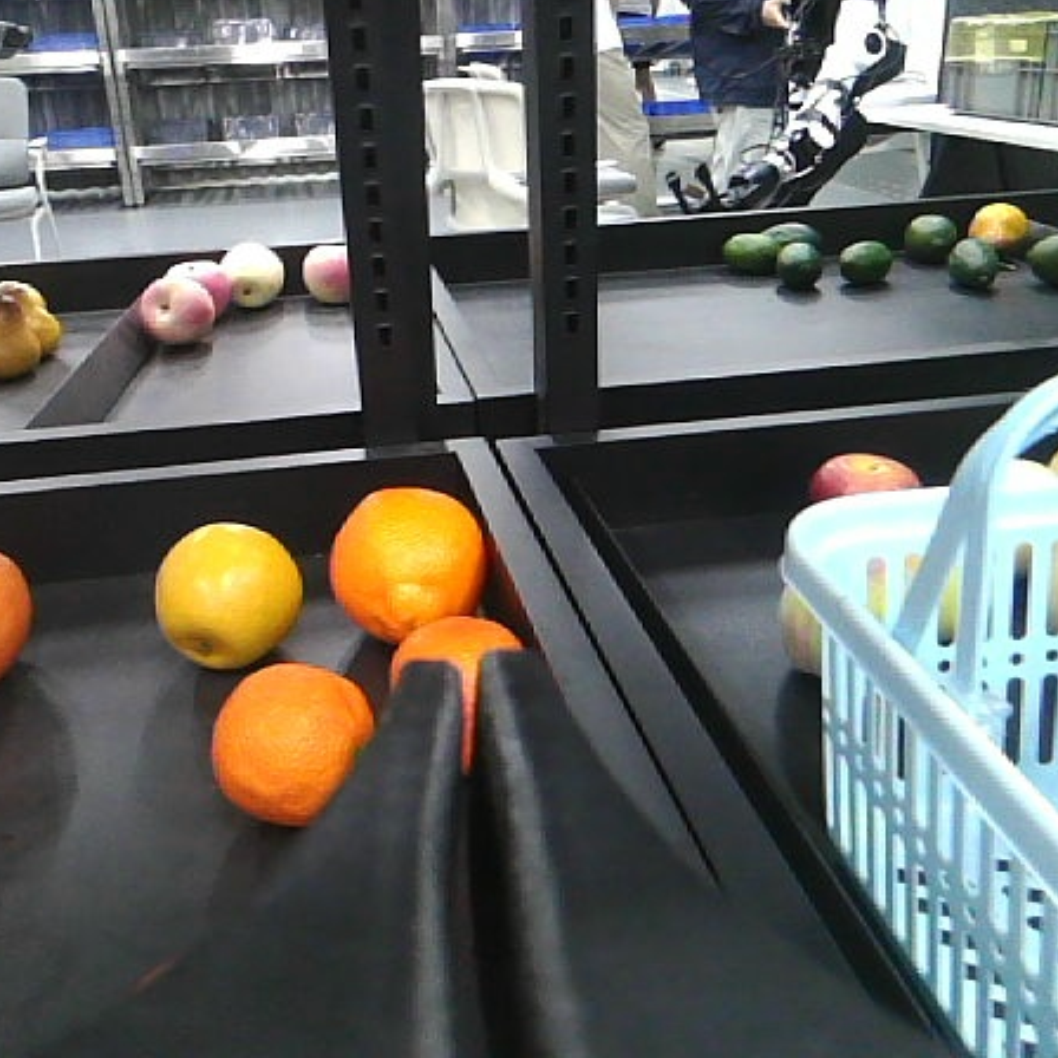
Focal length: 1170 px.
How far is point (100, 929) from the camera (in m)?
0.500
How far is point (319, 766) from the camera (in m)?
0.526
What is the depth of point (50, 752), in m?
0.626
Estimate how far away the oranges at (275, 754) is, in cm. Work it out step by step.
Physical size ≈ 7.3 cm
Opposite edges: (242, 811), (327, 669)
Size in the image = √((327 − 242)² + (811 − 669)²) = 165 px
Depth = focal length × physical size ÷ size in the image = 1170 × 7.3 ÷ 165 = 51.8 cm
